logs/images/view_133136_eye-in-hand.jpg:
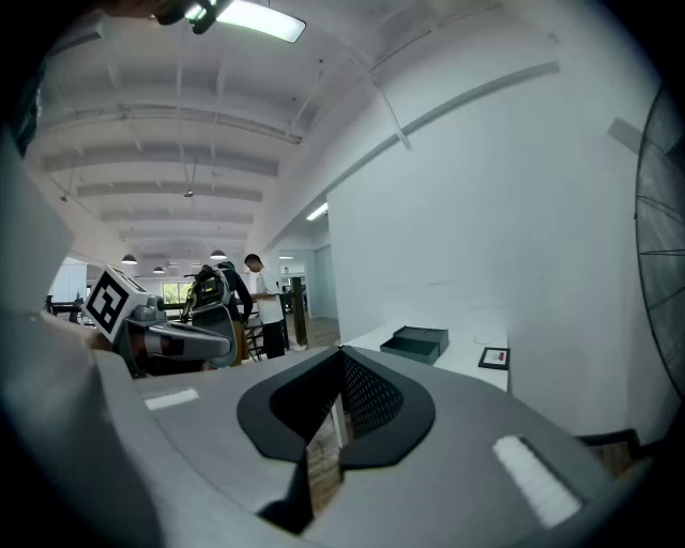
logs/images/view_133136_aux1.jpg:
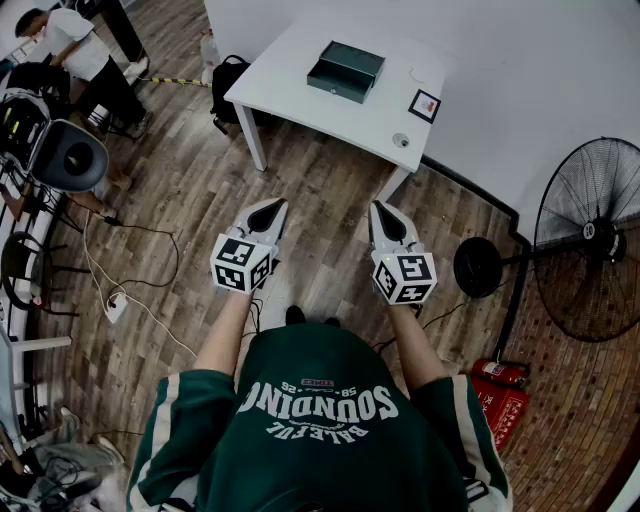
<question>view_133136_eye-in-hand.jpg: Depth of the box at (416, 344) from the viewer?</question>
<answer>about 0.663 m</answer>
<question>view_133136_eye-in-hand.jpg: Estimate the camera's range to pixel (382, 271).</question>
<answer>about 1.174 m</answer>
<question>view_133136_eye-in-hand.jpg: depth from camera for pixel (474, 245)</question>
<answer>about 0.696 m</answer>
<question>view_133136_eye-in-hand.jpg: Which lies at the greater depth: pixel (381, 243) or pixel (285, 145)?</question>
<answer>pixel (285, 145)</answer>
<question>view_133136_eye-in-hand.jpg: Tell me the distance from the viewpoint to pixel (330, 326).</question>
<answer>about 3.605 m</answer>
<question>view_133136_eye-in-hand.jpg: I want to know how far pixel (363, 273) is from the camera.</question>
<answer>about 1.322 m</answer>
